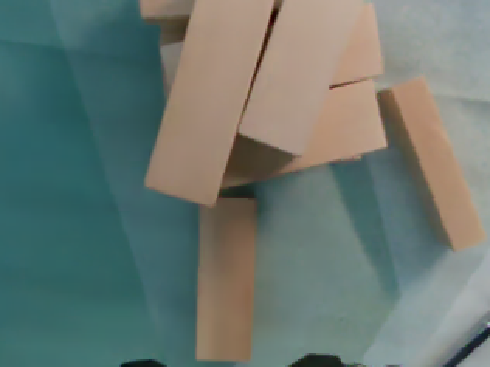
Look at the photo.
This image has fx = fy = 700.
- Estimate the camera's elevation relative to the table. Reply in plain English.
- The camera is at 0.335 m.
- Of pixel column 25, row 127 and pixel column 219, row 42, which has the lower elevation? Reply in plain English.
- Pixel column 25, row 127 is lower.
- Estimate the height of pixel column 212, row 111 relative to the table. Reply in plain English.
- Its height is 0.089 m.
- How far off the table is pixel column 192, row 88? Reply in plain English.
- It's 0.088 m up.
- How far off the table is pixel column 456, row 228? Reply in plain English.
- It's 0.022 m up.
